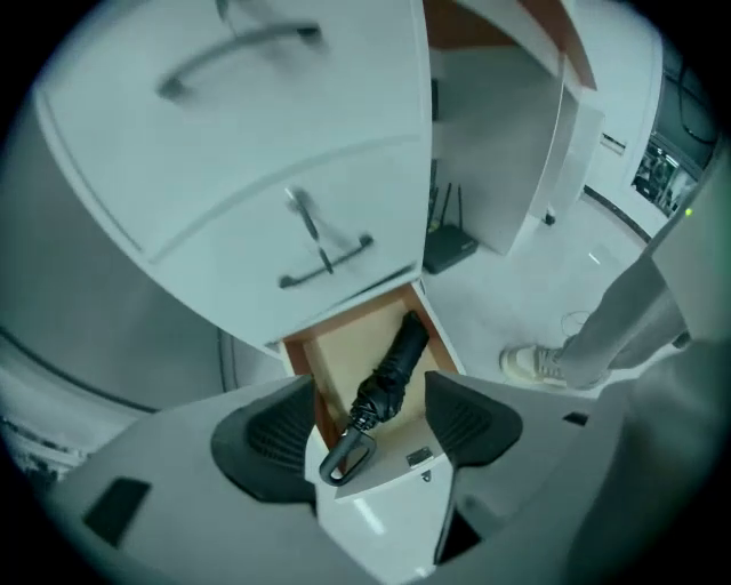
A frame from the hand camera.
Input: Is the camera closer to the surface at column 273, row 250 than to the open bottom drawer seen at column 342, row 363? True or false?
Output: true
